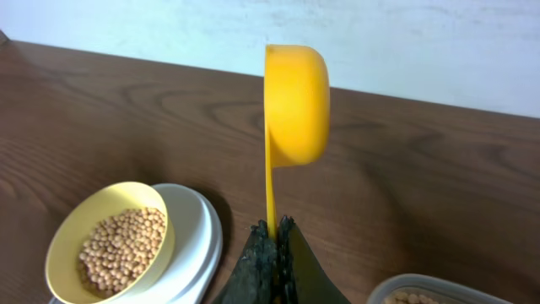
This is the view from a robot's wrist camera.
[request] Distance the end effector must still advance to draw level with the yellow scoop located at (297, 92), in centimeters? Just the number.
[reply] 4.5
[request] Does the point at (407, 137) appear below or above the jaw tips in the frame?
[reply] above
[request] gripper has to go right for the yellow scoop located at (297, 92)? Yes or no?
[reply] yes
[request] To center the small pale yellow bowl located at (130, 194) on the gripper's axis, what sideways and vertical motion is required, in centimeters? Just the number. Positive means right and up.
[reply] (-15.2, -9.8)
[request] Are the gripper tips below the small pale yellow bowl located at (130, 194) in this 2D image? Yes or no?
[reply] yes
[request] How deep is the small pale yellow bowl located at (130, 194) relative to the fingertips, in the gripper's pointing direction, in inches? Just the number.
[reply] 7.1
